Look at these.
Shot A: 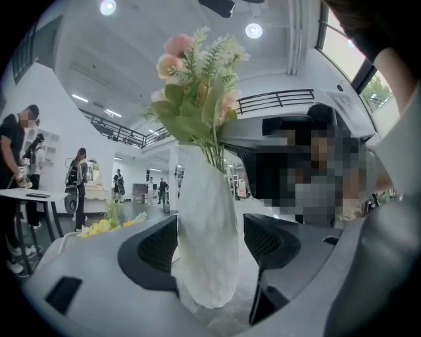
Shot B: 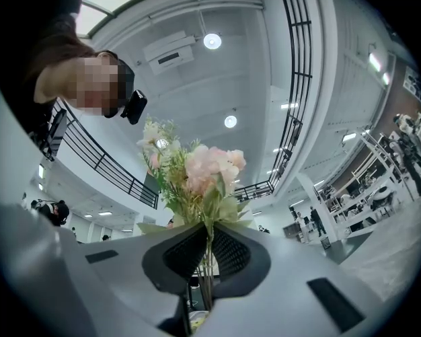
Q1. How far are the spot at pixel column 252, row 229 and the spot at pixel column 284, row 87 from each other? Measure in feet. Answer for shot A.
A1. 14.7 feet

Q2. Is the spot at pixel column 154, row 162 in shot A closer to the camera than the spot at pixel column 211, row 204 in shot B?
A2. No

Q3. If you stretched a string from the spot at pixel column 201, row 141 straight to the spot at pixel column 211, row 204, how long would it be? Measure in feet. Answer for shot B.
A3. 16.6 feet

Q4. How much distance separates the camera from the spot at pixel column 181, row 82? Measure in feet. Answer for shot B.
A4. 10.0 feet

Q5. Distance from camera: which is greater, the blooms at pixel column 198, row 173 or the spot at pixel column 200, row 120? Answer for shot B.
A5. The spot at pixel column 200, row 120

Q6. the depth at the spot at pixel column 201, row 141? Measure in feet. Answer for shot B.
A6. 16.2 feet

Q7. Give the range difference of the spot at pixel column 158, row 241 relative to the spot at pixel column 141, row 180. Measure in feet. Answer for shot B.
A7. -13.2 feet

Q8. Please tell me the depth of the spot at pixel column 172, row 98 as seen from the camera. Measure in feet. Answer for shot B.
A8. 11.2 feet

